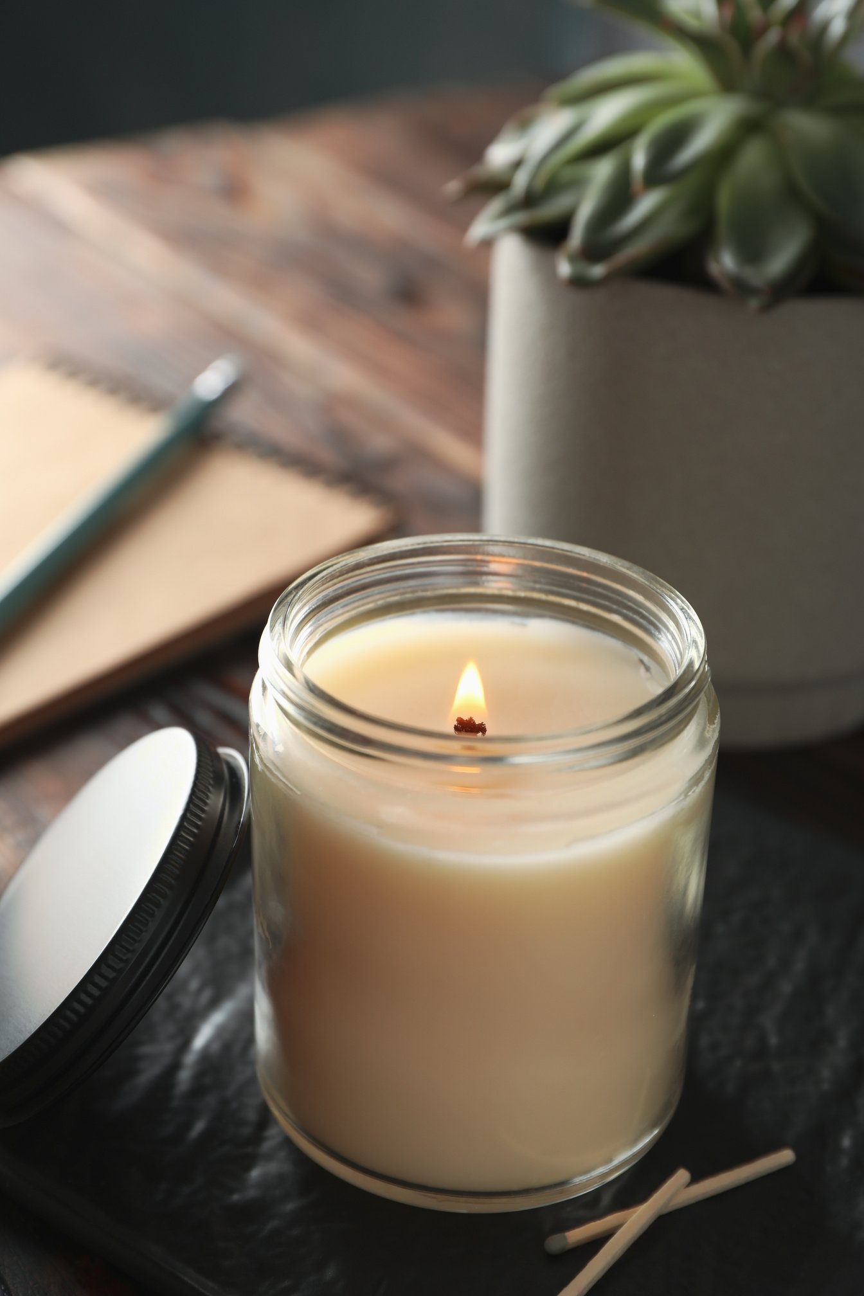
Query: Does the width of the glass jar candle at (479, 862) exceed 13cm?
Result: no
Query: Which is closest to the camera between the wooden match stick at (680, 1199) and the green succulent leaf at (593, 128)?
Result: the wooden match stick
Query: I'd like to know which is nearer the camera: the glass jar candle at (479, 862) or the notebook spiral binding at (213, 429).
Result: the glass jar candle
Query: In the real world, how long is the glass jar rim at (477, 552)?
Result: 6.9cm
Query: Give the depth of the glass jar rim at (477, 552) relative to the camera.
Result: 35.7cm
